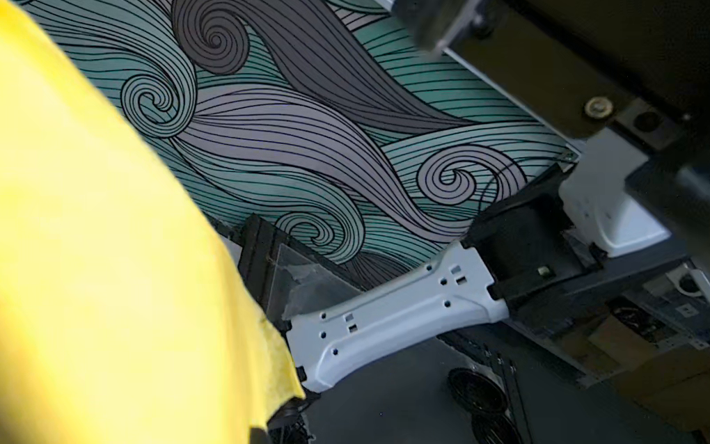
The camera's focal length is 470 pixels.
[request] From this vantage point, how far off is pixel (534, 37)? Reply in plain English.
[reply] Pixel (534, 37) lies at roughly 16.1 cm from the camera.
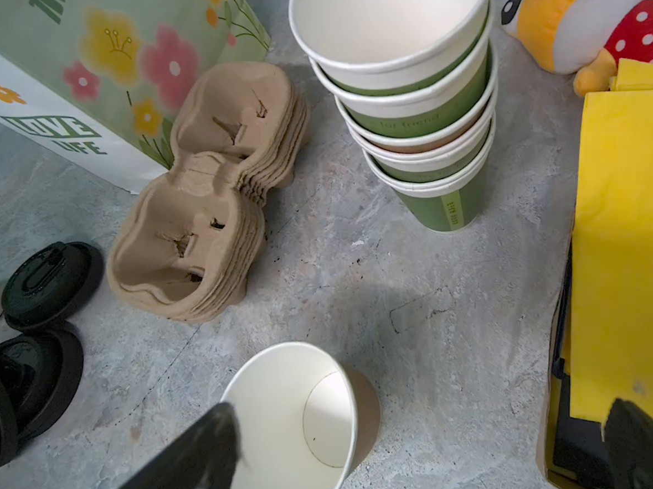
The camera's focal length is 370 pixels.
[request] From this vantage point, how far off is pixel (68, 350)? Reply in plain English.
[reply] Pixel (68, 350) lies at roughly 42.3 cm from the camera.
